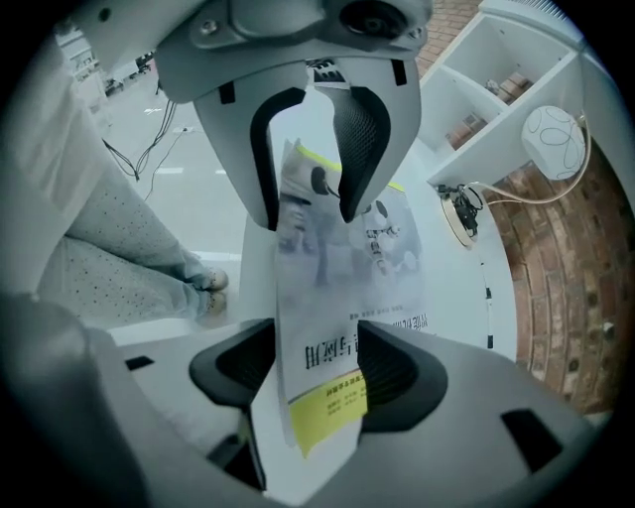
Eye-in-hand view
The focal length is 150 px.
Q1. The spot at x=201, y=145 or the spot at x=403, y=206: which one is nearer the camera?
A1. I'd say the spot at x=403, y=206.

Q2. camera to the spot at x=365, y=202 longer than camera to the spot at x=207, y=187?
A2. No.

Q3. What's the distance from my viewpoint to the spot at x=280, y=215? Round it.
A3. About 11 cm from the camera.

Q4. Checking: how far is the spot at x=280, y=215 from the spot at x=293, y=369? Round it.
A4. Roughly 11 cm in a straight line.

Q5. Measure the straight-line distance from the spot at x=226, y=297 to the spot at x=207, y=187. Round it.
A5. Close to 81 cm.

